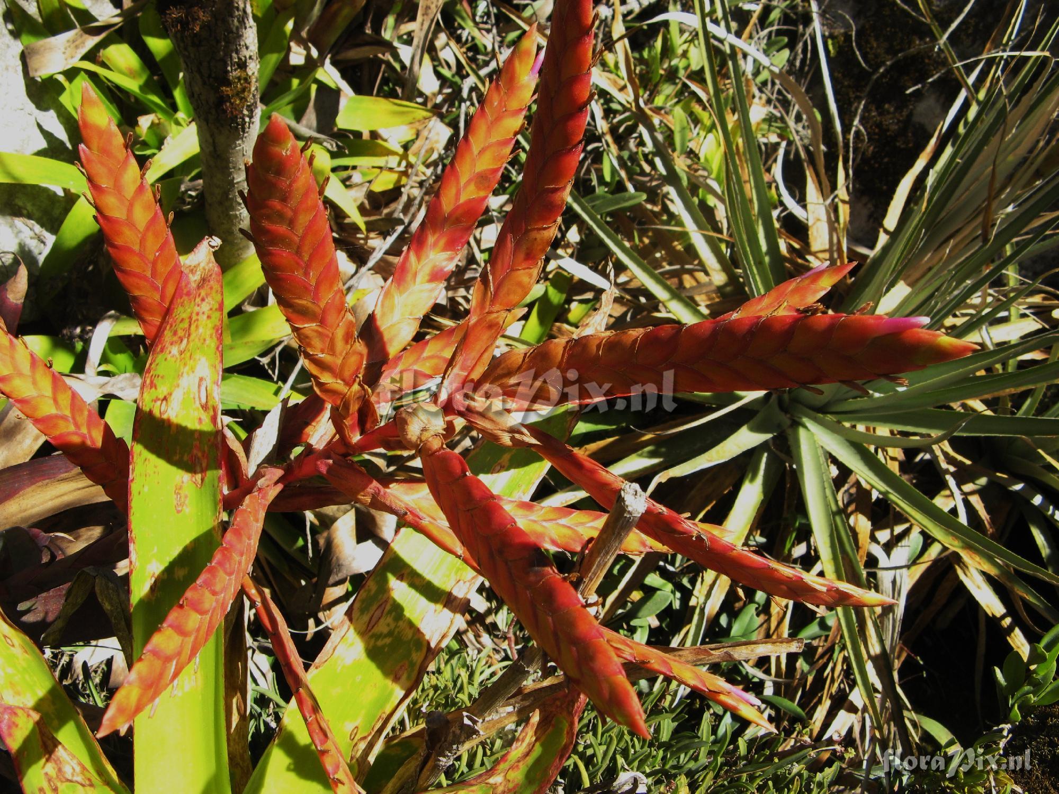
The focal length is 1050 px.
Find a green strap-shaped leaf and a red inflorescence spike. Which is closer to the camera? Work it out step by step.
Green strap-shaped leaf: pixel (831, 547), depth ~ 59.4 cm
Red inflorescence spike: pixel (455, 204), depth ~ 39.2 cm
Compare the depths: 39.2 < 59.4
Closer to the camera: red inflorescence spike
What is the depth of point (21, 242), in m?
0.588
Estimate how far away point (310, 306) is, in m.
0.345
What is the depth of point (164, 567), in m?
0.384
